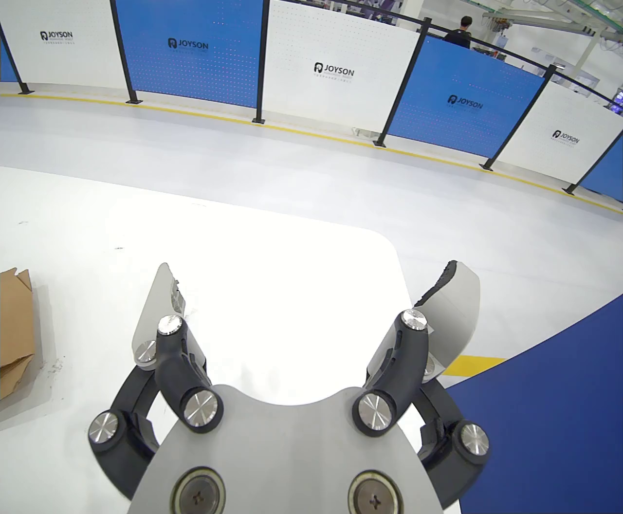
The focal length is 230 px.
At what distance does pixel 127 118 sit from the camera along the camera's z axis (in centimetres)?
222.5

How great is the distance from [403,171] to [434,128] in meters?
0.854

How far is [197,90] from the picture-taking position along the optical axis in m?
2.454

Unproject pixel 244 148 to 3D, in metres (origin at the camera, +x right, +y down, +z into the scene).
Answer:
(-0.495, -0.953, 2.149)

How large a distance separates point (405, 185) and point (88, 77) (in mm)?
3568

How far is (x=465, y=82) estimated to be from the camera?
222.4 cm

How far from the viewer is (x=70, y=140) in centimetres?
182.1

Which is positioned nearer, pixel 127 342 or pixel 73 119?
pixel 127 342

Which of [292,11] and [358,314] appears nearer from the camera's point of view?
[358,314]

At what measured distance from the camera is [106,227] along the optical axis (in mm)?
345

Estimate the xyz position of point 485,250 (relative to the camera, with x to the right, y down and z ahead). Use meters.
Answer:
(1.406, 0.006, 1.623)

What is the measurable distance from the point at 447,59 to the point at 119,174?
316.3 centimetres

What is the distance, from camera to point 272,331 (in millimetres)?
274

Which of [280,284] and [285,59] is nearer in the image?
[280,284]

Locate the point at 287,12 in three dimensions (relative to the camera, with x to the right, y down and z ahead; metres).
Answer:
(-0.076, -2.170, 1.952)

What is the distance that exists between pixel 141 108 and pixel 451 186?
3.408 meters

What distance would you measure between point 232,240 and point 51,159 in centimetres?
224.4

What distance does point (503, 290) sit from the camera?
1374mm

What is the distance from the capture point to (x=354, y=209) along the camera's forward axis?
5.676 ft

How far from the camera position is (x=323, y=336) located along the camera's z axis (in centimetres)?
27.8

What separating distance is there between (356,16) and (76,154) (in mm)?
2675
